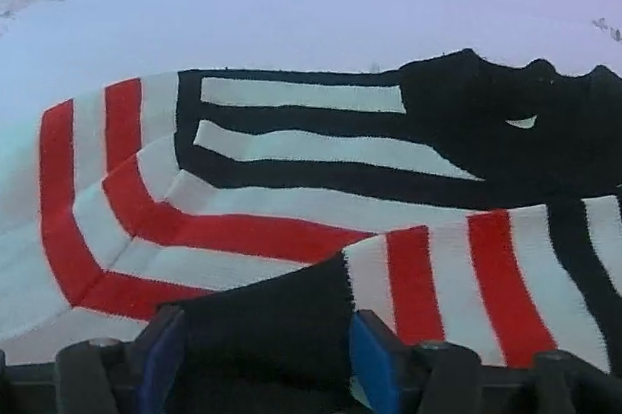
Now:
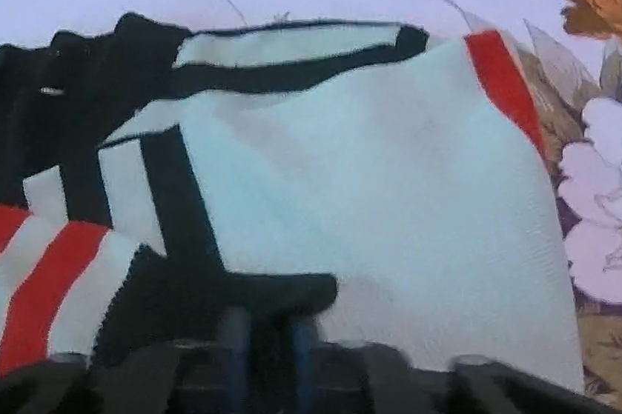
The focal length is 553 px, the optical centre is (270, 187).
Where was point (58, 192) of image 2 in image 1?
[616, 222]
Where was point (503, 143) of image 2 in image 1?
out of view
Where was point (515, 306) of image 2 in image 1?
out of view
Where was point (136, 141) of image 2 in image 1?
out of view
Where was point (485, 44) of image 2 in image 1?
out of view
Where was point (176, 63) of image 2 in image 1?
out of view
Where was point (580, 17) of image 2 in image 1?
out of view
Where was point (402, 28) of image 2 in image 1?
out of view
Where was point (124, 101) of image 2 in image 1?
out of view
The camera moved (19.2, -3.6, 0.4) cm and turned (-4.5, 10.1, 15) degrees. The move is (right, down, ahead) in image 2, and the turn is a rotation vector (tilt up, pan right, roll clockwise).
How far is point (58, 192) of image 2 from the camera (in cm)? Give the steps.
In image 1: (616, 222)
Lens distortion: too large to triangulate
Estimated depth ≈ 21.5 cm
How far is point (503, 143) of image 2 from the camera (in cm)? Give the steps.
In image 1: out of view, so can't triangulate
Estimated depth ≈ 18.6 cm
